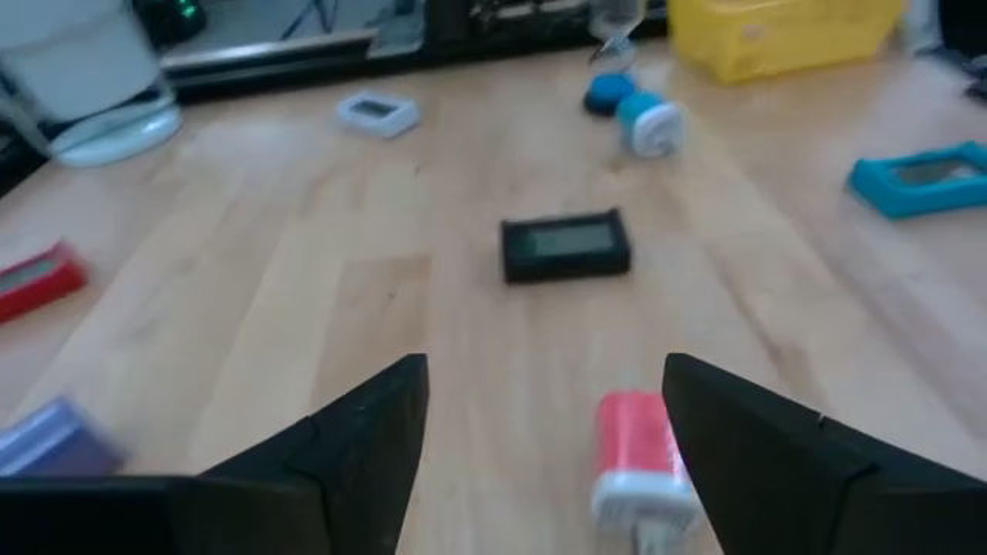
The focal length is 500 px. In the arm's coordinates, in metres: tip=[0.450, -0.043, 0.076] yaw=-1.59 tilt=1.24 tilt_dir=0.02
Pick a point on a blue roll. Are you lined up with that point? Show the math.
Blue roll: at (648, 125)
Where the gripper would land if lowered straight down: (557, 532)
Gap right in the picture ≈ 0.076 m
Gap up in the picture ≈ 0.219 m
Picture right, in the arm's axes = (cos(yaw), sin(yaw)) = (cos(-1.59), sin(-1.59)) = (-0.019, -1.000)
Picture up, in the arm's axes = (-sin(yaw), cos(yaw)) = (1.000, -0.019)
Move = gap right × picture right + gap up × picture up = 0.076 × (-0.019, -1.000) + 0.219 × (1.000, -0.019) = (0.218, -0.080) m
New position = tip + move = (0.450, -0.043) + (0.218, -0.080) = (0.668, -0.123) m
Length of the move = √(0.218² + (-0.080)²) = 0.232 m
Lined up (within 0.02 m)? 0.232 ≥ 0.02, so no
